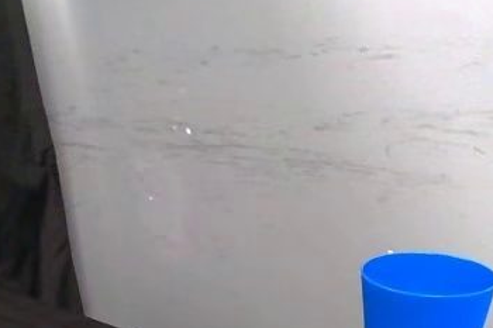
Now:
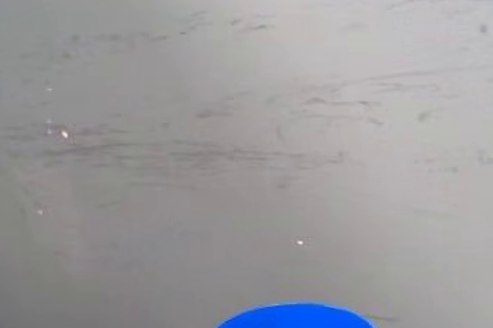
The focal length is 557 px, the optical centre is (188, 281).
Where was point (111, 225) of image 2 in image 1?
[215, 217]
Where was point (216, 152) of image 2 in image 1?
[326, 162]
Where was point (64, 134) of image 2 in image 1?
[187, 131]
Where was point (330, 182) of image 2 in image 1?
[428, 200]
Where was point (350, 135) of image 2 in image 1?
[453, 160]
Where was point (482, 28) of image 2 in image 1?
out of view
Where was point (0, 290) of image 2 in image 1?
[98, 265]
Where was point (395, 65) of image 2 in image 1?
out of view
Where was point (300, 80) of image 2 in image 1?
[416, 107]
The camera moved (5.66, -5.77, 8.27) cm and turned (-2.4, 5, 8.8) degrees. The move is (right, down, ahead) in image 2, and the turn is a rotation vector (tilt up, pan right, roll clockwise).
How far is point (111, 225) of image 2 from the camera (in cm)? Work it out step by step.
In image 1: (215, 217)
Lens distortion: small
Without the rotation = (215, 217) rotated by (2.4, -5, -8.8) degrees = (155, 194)
Shift in x = 155 - 111 = 44 px
Pixels from centre = 155 - 188 = -33 px
Depth = (focal length * move right - pixels from centre * move ahead) / shift = (557 * 5.66 - (-33) * 8.27) / 44 = (3152.62 - (-272.91)) / 44 = 3425.53 / 44 = 77.9 cm
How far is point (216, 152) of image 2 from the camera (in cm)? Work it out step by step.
In image 1: (326, 162)
Lens distortion: small
Without the rotation = (326, 162) rotated by (2.4, -5, -8.8) degrees = (255, 124)
Shift in x = 255 - 216 = 39 px
Pixels from centre = 255 - 188 = 67 px
Depth = (focal length * move right - pixels from centre * move ahead) / shift = (557 * 5.66 - 67 * 8.27) / 39 = (3152.62 - 554.09) / 39 = 2598.53 / 39 = 66.6 cm
